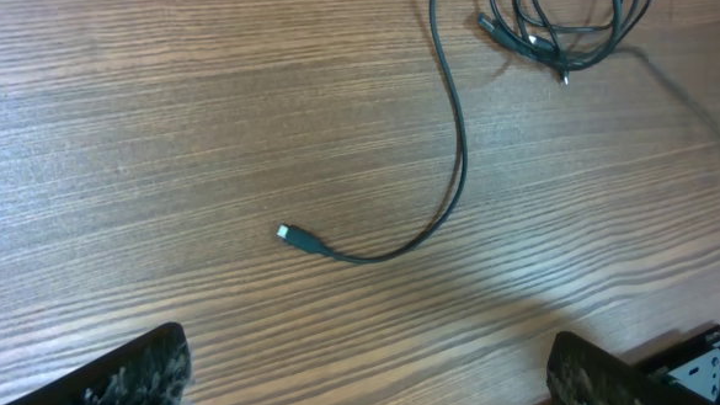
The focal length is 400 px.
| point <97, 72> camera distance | 23.4 cm. |
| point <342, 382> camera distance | 31.3 cm. |
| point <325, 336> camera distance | 30.2 cm. |
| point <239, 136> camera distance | 26.3 cm. |
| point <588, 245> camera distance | 37.6 cm. |
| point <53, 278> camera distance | 24.1 cm. |
